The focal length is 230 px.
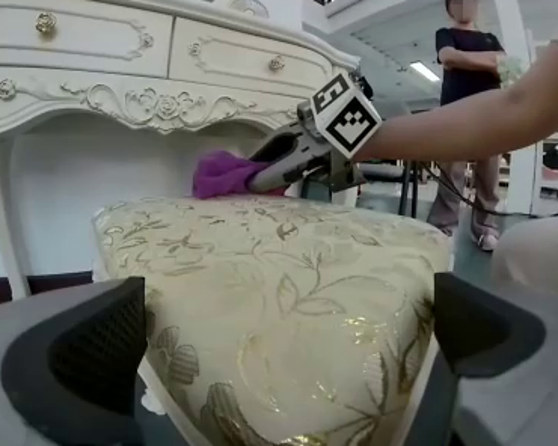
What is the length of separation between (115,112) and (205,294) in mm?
338

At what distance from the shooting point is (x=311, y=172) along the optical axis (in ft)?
0.982

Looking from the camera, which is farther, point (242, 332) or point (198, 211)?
point (198, 211)

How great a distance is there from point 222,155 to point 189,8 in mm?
288

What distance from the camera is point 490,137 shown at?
0.688 ft

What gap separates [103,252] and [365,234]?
20.4 cm

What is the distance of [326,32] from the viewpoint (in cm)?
251.3

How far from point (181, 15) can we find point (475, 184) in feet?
4.685

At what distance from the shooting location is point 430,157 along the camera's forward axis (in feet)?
0.864

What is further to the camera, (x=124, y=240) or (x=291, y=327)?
(x=124, y=240)

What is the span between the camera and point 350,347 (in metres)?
0.075

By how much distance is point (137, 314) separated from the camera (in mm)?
101

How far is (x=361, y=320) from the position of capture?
0.086 metres

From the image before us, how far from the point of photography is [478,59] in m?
0.646

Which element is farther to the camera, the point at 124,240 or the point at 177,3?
the point at 177,3

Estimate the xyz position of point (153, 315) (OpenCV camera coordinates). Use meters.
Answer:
(-0.065, 0.050, 0.112)

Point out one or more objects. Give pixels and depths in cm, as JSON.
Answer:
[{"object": "gold-patterned fabric", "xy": [282, 315], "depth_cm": 9.0}]

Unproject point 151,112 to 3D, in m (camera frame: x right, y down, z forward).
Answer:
(-0.205, -0.165, 0.307)
